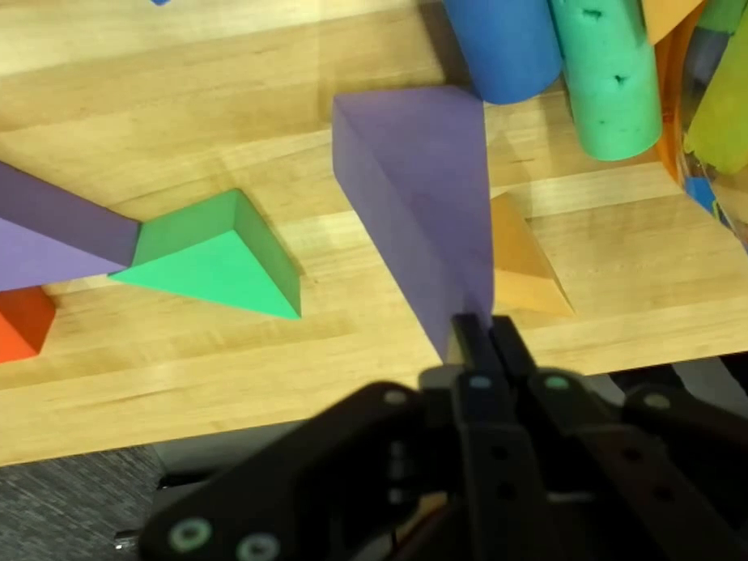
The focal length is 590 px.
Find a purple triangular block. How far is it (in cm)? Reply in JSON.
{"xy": [14, 214], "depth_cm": 27.2}
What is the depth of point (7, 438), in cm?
44.7
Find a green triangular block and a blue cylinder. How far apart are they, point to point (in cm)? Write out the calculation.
Green triangular block: pixel (224, 255), depth ≈ 29.5 cm
Blue cylinder: pixel (507, 48), depth ≈ 23.6 cm
Offset in the image plane ≈ 15.0 cm
Depth offset = 29.5 - 23.6 = 5.9 cm
Total distance = sqrt(offset in the image plane^2 + depth offset^2) = sqrt(15.0^2 + 5.9^2) = 16.1 cm
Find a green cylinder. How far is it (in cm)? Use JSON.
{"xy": [609, 81], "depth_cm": 25.2}
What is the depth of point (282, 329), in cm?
39.3
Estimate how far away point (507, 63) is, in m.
0.24
